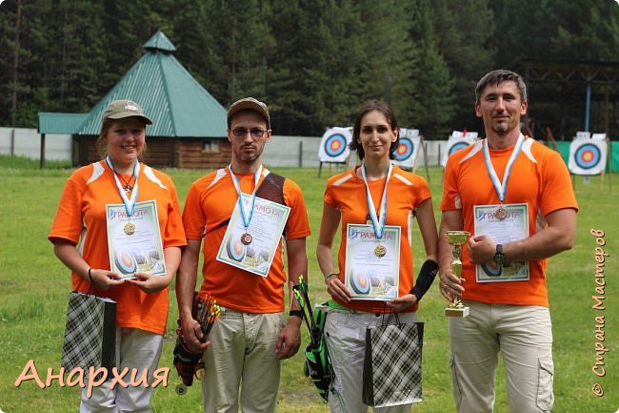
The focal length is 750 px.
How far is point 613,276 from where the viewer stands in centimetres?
938

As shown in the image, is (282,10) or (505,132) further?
(282,10)

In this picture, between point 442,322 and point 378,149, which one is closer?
point 378,149

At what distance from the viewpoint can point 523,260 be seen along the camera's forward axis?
3.28 meters

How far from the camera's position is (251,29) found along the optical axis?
4206 cm

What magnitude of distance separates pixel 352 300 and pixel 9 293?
18.5 feet

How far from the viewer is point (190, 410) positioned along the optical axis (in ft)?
15.6

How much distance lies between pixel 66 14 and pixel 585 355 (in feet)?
136

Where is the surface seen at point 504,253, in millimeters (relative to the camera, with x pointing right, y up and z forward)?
(846, -203, 3281)

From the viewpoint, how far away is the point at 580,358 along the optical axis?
5.92 meters

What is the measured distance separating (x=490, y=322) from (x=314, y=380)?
85 cm

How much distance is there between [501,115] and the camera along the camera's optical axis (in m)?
3.42

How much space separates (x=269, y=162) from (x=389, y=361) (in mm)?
34308

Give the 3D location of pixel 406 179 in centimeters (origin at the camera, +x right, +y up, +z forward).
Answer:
(45, 12, 352)

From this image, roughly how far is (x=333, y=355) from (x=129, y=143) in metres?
1.37

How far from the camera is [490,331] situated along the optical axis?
3.40m

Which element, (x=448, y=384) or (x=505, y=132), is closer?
(x=505, y=132)

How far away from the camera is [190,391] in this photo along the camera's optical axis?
5.13m

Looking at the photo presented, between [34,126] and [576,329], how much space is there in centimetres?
3881

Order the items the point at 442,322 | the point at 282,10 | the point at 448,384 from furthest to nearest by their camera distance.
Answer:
the point at 282,10, the point at 442,322, the point at 448,384

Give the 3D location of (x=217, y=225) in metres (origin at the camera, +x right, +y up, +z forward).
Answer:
(-0.43, -0.09, 3.51)

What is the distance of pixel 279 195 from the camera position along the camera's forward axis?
11.8 ft

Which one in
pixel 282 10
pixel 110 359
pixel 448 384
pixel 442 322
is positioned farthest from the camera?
pixel 282 10
